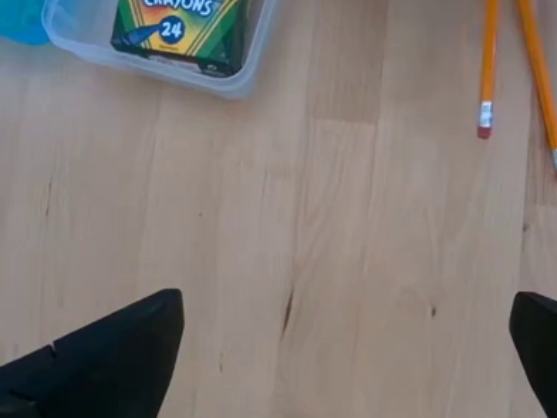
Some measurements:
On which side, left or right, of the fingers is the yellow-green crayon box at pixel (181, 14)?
Left
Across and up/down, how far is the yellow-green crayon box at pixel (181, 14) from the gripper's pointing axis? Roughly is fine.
Left: 0.08 m, up: 0.09 m
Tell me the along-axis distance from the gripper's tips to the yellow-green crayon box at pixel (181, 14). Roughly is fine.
0.19 m
